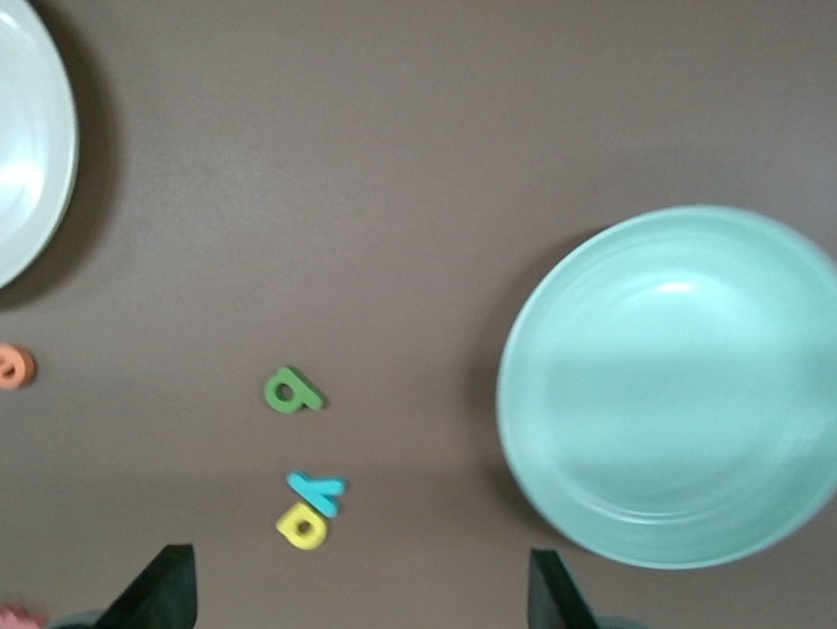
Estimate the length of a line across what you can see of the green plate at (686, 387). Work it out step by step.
Actual size ~ 19.9 cm
Edge pixels: (683, 207), (683, 568)
Size in the image = 568 - 207 = 361 px
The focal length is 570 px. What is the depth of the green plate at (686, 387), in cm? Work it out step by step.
Distance from the camera = focal length * actual size / size in the image = 570 * 19.9 / 361 = 31.4 cm
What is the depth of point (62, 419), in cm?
34.9
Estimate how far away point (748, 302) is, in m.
0.315
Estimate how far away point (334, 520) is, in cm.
35.0
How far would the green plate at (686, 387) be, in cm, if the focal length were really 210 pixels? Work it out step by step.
Distance from the camera = focal length * actual size / size in the image = 210 * 19.9 / 361 = 11.6 cm
